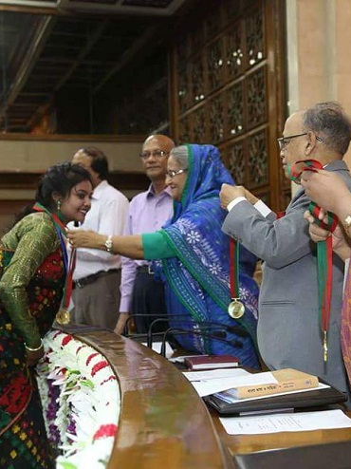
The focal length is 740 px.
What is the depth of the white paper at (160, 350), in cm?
284.6
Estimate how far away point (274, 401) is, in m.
1.471
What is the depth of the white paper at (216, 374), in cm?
192.2
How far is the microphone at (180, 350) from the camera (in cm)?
268.8
